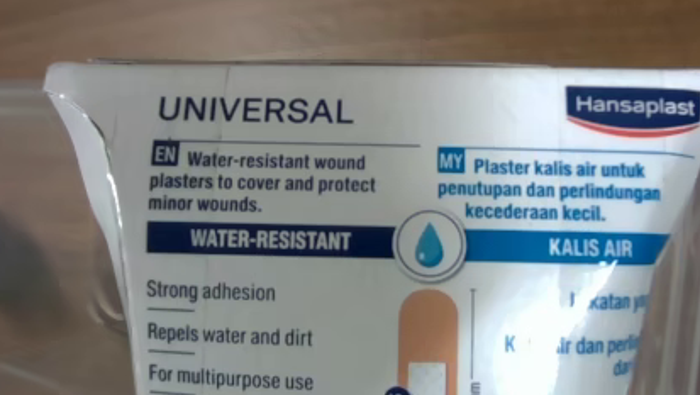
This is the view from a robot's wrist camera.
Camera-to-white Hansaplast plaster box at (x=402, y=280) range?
0.060 metres
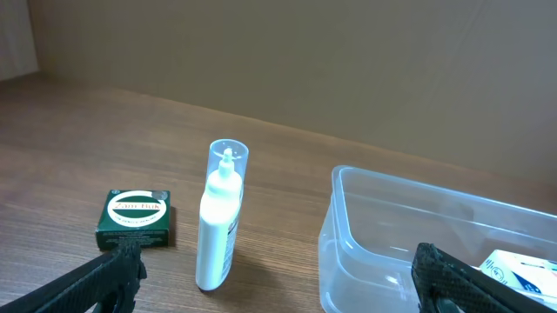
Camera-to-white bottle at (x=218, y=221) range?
0.209 metres
